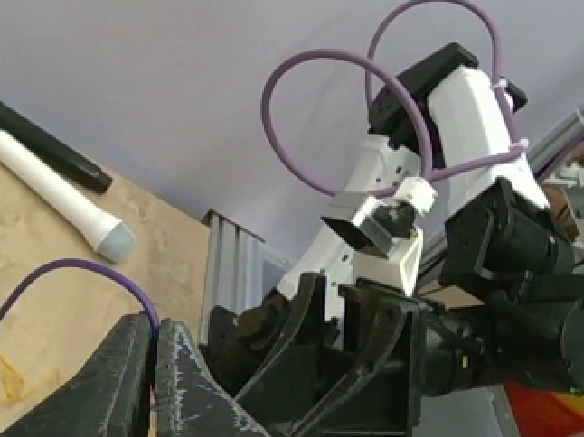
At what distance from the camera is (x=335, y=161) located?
0.999 metres

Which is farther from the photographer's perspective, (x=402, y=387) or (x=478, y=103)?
(x=478, y=103)

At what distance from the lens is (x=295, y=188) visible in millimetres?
1026

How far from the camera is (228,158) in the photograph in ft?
3.240

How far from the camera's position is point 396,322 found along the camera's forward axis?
1.353 ft

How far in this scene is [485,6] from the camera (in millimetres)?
870

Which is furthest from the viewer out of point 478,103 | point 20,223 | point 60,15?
point 60,15

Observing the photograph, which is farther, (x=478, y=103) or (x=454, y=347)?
(x=478, y=103)

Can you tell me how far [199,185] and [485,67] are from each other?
1.339 feet

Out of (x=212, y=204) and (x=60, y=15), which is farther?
(x=212, y=204)

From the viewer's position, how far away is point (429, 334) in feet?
1.546

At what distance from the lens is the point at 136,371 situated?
0.350 feet

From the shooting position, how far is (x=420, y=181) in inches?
18.06

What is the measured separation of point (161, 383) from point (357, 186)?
61.9 cm

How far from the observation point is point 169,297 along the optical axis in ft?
2.810

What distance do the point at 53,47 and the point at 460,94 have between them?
525 mm

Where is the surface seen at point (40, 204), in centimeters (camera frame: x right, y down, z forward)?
(-30.2, -1.6, 81.6)

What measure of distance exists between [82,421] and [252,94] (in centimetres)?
86.9

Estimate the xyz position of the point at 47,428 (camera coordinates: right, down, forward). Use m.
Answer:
(-0.030, 0.026, 0.083)

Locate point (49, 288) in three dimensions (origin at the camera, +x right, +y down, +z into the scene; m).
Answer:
(-0.262, 0.076, 0.737)

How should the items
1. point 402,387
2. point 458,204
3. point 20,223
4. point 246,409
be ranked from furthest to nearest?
point 20,223 → point 458,204 → point 246,409 → point 402,387

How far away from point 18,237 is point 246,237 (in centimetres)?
38.1

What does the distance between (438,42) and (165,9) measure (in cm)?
33.8
